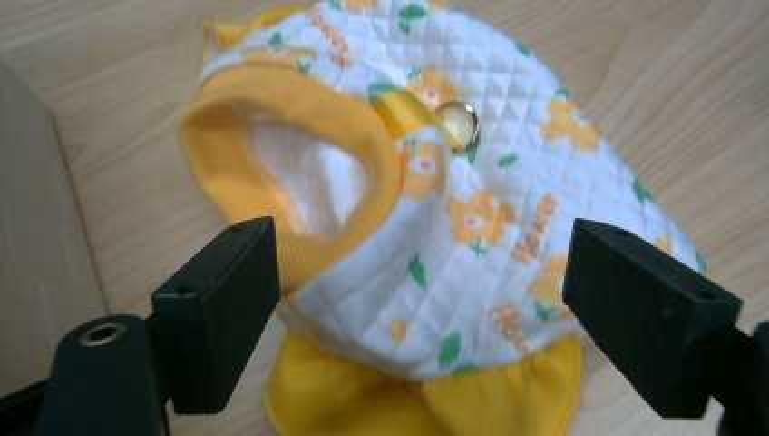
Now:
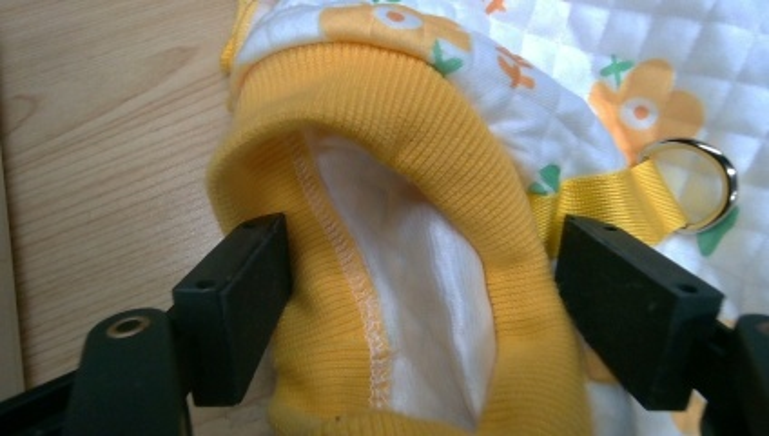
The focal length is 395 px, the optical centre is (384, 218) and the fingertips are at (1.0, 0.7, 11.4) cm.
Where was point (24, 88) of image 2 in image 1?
[72, 140]
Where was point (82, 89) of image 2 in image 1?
[109, 135]
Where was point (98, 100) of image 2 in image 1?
[120, 140]
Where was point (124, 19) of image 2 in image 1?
[130, 92]
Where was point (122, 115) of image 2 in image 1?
[136, 145]
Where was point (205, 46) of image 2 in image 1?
[184, 100]
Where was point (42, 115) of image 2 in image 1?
[86, 153]
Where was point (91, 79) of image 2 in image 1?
[114, 128]
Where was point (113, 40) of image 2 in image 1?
[125, 105]
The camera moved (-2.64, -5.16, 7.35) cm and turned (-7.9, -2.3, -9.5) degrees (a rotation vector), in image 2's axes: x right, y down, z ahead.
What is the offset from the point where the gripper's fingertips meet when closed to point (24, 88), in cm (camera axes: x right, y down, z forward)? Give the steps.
Same point in image 1: (72, 140)
Lens distortion: small
With the camera's turn undone = (72, 140) rotated by (7.9, 2.3, 9.5) degrees = (105, 34)
Shift in x = 105 - 24 = 81 px
Pixels from centre = 105 - 384 = -279 px
Depth = (focal length * move right - pixels from centre * move ahead) / shift = (395 * (-2.64) - (-279) * 7.35) / 81 = (-1042.8 - (-2050.65)) / 81 = 1007.85 / 81 = 12.4 cm
Right of the camera = (x - centre x) * depth / focal length = (24 - 384) * 12.4 / 395 = -11.3 cm
Down from the camera = (y - centre y) * depth / focal length = (88 - 218) * 12.4 / 395 = -4.1 cm
From the fingertips = (right, down, depth) - fingertips = (-11.3, -4.1, 12.4) - (1.0, 0.7, 11.4) = (-12.3, -4.8, 1.0) cm
Between the fingers? no
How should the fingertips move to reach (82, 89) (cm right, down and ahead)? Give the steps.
Same point in image 1: (109, 135)
Lens distortion: small
With the camera's turn undone = (109, 135) rotated by (7.9, 2.3, 9.5) degrees = (142, 35)
Shift in x = 142 - 82 = 60 px
Pixels from centre = 142 - 384 = -242 px
Depth = (focal length * move right - pixels from centre * move ahead) / shift = (395 * (-2.64) - (-242) * 7.35) / 60 = (-1042.8 - (-1778.7)) / 60 = 735.9 / 60 = 12.3 cm
Right of the camera = (x - centre x) * depth / focal length = (82 - 384) * 12.3 / 395 = -9.4 cm
Down from the camera = (y - centre y) * depth / focal length = (89 - 218) * 12.3 / 395 = -4.0 cm
From the fingertips = (right, down, depth) - fingertips = (-9.4, -4.0, 12.3) - (1.0, 0.7, 11.4) = (-10.4, -4.7, 0.9) cm
Between the fingers? no
